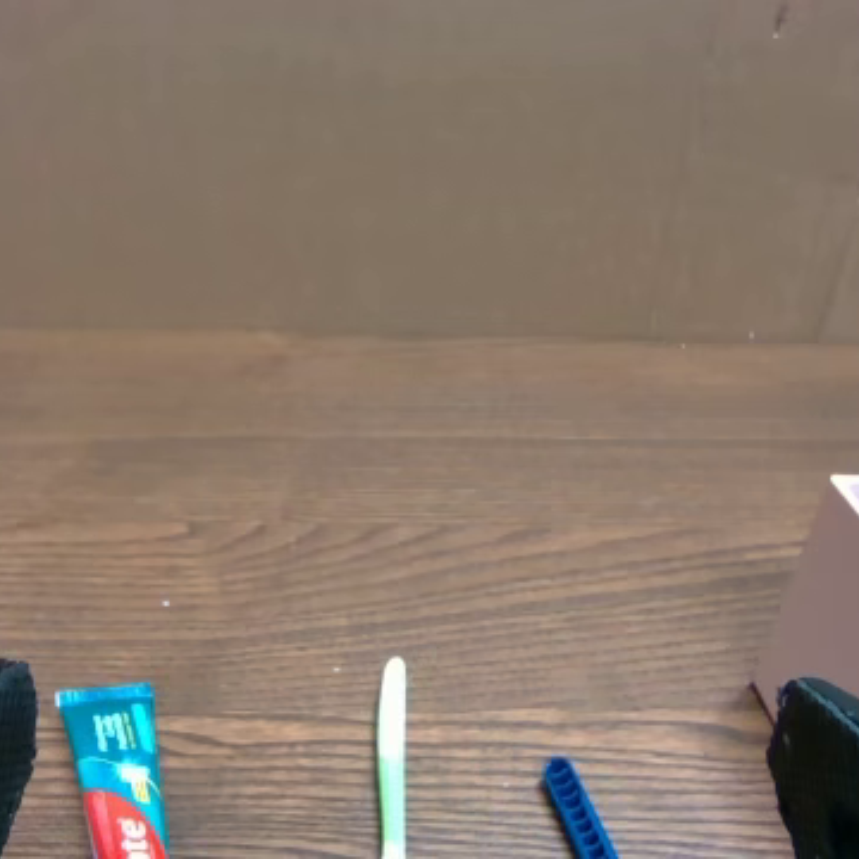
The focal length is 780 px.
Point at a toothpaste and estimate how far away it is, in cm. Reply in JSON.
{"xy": [108, 714], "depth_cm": 27.9}
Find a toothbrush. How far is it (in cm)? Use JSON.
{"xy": [394, 678], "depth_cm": 30.4}
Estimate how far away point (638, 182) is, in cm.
56.1
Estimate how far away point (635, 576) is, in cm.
37.3
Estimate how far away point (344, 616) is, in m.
0.34
